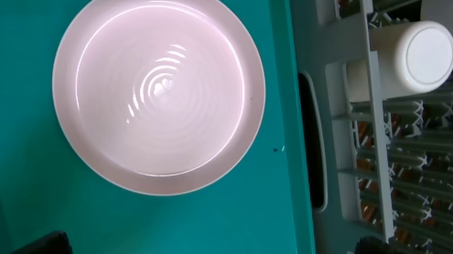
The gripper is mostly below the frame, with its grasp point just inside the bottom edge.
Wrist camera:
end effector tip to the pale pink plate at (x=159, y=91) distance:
20.3 cm
